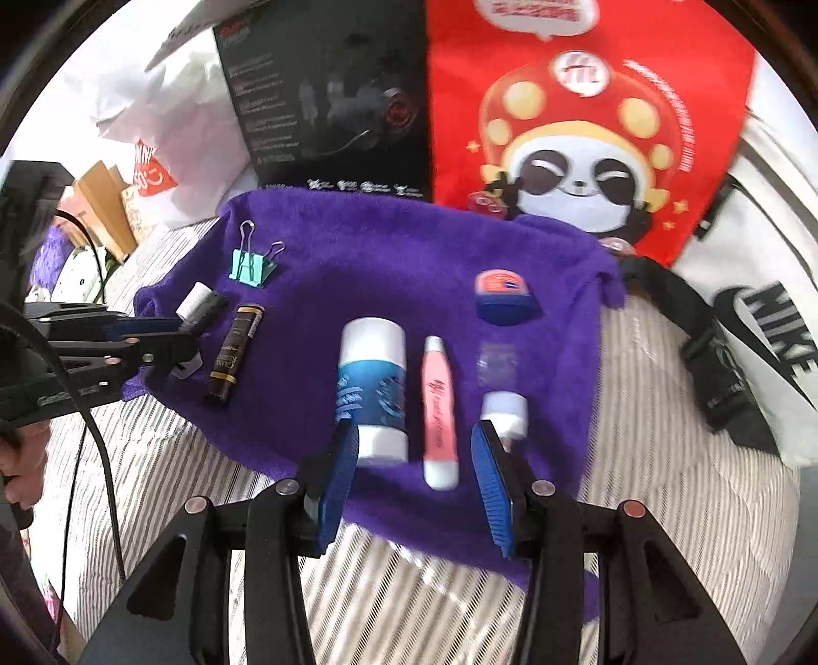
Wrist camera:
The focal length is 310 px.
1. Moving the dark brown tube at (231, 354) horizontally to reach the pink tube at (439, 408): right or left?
right
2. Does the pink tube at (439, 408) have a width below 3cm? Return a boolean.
true
